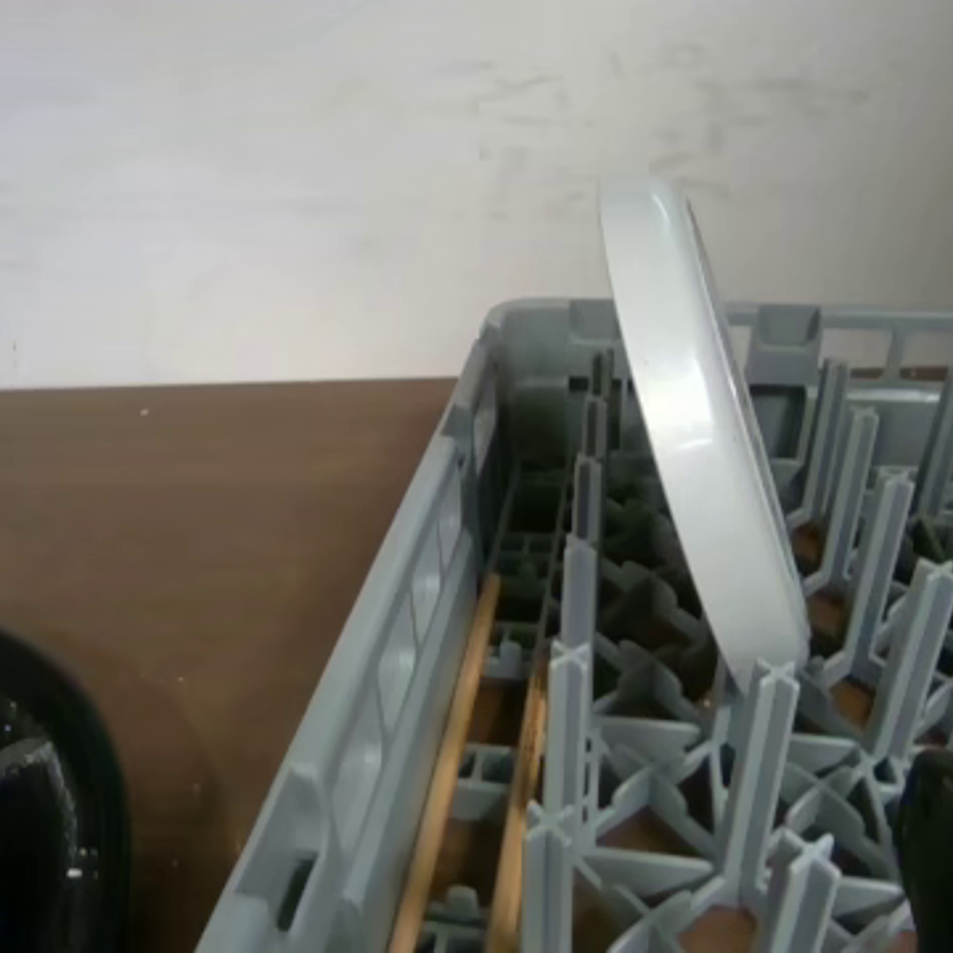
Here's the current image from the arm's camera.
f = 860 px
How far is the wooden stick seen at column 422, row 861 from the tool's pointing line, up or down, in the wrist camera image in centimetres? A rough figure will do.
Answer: 14 down
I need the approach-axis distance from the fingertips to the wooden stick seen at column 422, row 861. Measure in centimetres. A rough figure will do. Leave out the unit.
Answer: 11
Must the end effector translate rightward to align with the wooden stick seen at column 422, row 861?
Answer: no
